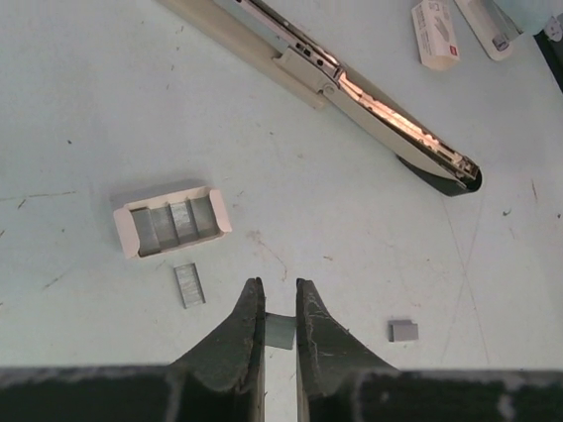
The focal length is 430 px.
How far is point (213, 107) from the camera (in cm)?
29.3
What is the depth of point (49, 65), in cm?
25.7
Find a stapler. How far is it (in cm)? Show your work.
Location: (240, 22)
Edge pixels: (311, 105), (342, 61)
Size in the image = sqrt((342 - 311)**2 + (105 - 61)**2) = 54 px
Real size ~ 3.7 cm
Depth = focal length * real size / size in the image = 430 * 3.7 / 54 = 29.5 cm
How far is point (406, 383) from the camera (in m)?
0.032
